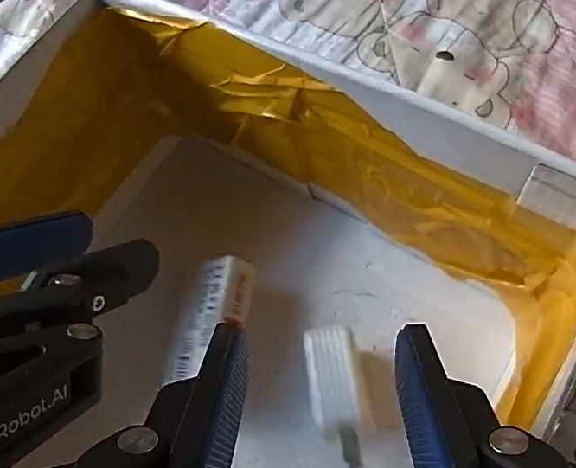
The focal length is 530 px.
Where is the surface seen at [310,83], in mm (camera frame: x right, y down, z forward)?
(8, -51, 177)

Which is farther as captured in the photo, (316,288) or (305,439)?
(316,288)

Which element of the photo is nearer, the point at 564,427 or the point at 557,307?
the point at 557,307

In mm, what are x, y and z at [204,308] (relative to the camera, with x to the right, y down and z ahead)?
(-41, 36, 256)

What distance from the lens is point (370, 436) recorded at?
0.228 metres

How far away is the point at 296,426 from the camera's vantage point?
23.6 cm

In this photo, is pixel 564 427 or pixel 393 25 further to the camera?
pixel 393 25

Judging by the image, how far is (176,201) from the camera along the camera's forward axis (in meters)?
0.288

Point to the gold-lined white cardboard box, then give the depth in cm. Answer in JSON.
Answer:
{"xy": [494, 139], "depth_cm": 14.5}

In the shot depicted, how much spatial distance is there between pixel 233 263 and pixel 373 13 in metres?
0.192

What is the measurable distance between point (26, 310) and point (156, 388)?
14.5cm

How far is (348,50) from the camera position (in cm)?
31.8

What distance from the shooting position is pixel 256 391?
0.244 metres

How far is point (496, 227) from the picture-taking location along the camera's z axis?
0.183 meters

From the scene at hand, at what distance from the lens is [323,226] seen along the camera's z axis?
0.271m

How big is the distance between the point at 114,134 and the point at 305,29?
14.8cm

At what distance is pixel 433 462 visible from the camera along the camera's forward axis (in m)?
0.079

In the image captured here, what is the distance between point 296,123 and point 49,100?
112 millimetres
